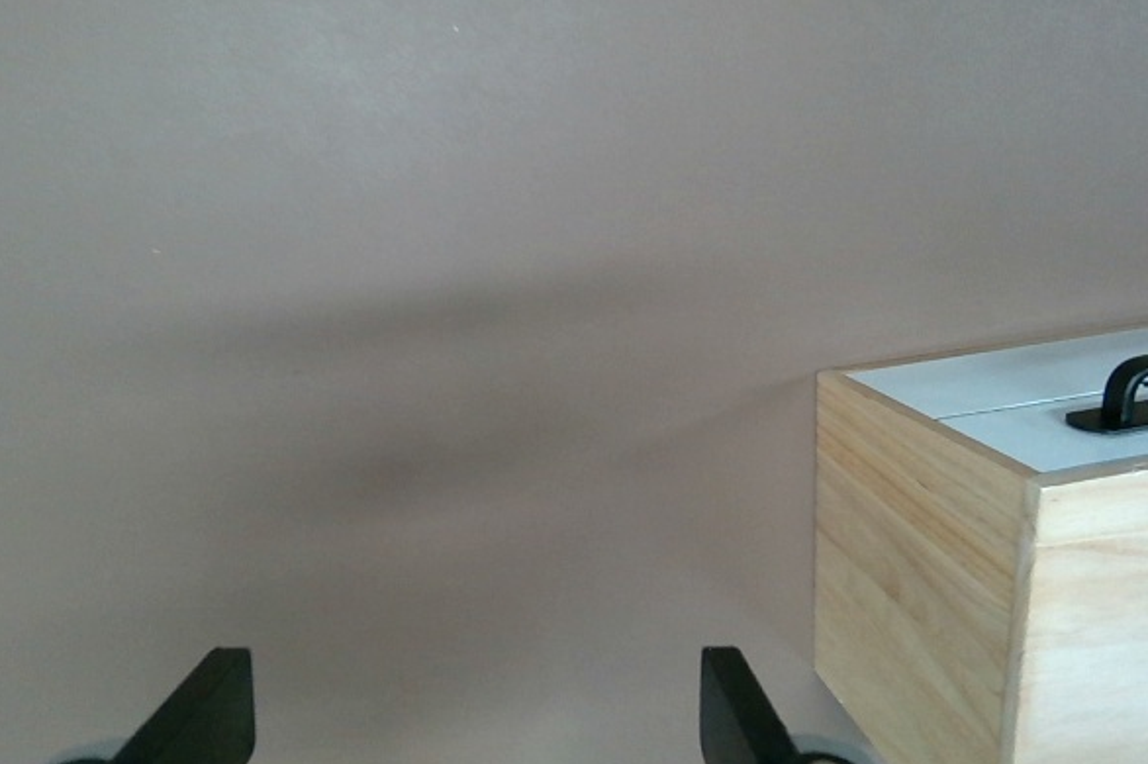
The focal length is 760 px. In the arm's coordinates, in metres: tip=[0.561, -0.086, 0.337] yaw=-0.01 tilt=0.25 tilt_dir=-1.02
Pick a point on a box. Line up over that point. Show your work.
Box: pixel (984, 525)
Spot straight below the gripper: (436, 318)
Error right in the picture ≈ 0.275 m
Error up in the picture ≈ -0.089 m
Picture right, in the arm's axes = (cos(yaw), sin(yaw)) = (cos(-0.01), sin(-0.01)) = (1.000, -0.010)
Picture up, in the arm's axes = (-sin(yaw), cos(yaw)) = (0.010, 1.000)
Move = error right × picture right + error up × picture up = 0.275 × (1.000, -0.010) + (-0.089) × (0.010, 1.000) = (0.274, -0.092) m
Target = tip + move = (0.561, -0.086) + (0.274, -0.092) = (0.835, -0.178) m
Length of the move = √(0.274² + (-0.092)²) = 0.289 m
Already lined up (within 0.02 m)? 0.289 ≥ 0.02, so no
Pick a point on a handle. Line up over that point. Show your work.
Handle: pixel (1119, 416)
Spot straight below the gripper: (436, 318)
Error right in the picture ≈ 0.347 m
Error up in the picture ≈ -0.036 m
Picture right, in the arm's axes = (cos(yaw), sin(yaw)) = (cos(-0.01), sin(-0.01)) = (1.000, -0.010)
Picture up, in the arm's axes = (-sin(yaw), cos(yaw)) = (0.010, 1.000)
Move = error right × picture right + error up × picture up = 0.347 × (1.000, -0.010) + (-0.036) × (0.010, 1.000) = (0.347, -0.039) m
Target = tip + move = (0.561, -0.086) + (0.347, -0.039) = (0.908, -0.125) m
Length of the move = √(0.347² + (-0.039)²) = 0.349 m
Already lined up (within 0.02 m)? 0.349 ≥ 0.02, so no
